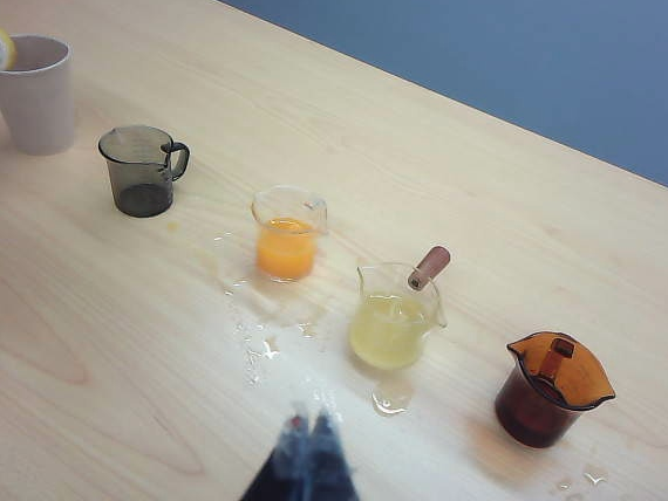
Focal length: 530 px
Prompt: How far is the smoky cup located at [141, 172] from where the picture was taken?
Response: ~44.8 centimetres

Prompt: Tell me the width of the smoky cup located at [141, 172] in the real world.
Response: ~7.2 centimetres

